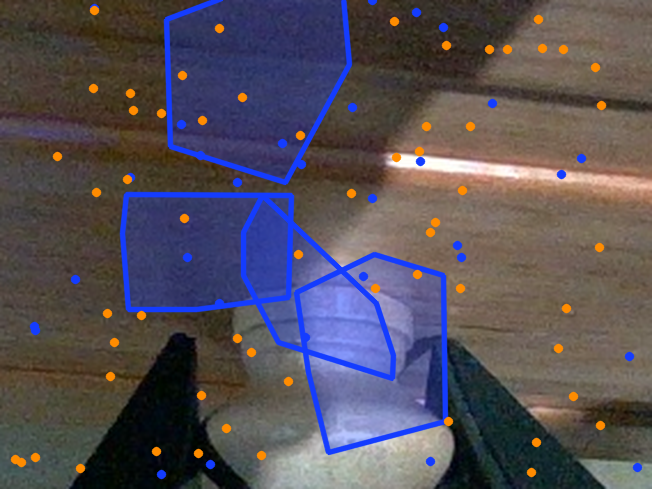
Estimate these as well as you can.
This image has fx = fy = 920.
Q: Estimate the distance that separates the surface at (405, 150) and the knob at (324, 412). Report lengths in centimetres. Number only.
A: 2.4
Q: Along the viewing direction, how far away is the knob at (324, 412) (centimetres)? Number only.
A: 7.9
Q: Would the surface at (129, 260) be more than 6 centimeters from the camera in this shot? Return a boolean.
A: True
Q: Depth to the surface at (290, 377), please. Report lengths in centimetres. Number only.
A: 8.3
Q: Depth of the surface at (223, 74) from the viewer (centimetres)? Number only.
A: 6.1
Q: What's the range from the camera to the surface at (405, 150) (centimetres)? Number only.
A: 6.9
